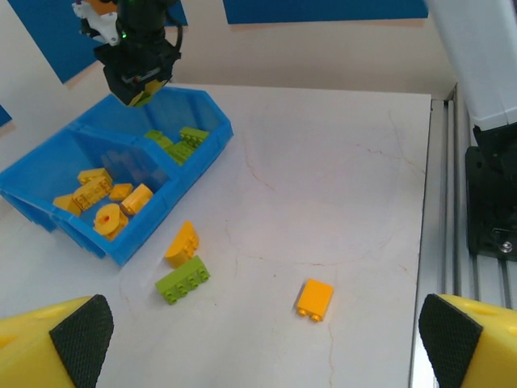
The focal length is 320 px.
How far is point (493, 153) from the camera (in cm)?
35.8
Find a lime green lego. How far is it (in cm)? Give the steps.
Location: (186, 278)
Edges: (162, 294), (203, 266)
Size in the image = sqrt((203 - 162)^2 + (294 - 266)^2) = 50 px
True size: about 6.0 cm
Depth = focal length * true size / size in the image = 320 * 6.0 / 50 = 38.4 cm
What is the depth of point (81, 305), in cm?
8.2
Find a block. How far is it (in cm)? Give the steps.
Location: (315, 299)
Edges: (309, 314), (320, 282)
Size in the image = sqrt((320 - 309)^2 + (314 - 282)^2) = 34 px
True size: about 3.9 cm
Depth = focal length * true size / size in the image = 320 * 3.9 / 34 = 36.7 cm
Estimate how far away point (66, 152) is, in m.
0.553
